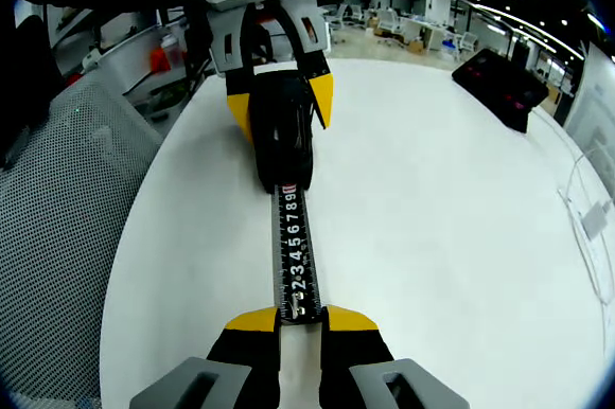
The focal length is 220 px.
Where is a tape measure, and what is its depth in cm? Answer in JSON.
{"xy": [297, 292], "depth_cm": 12.2}
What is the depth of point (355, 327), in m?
0.079
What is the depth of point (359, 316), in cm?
8.8
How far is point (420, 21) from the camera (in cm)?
275.3
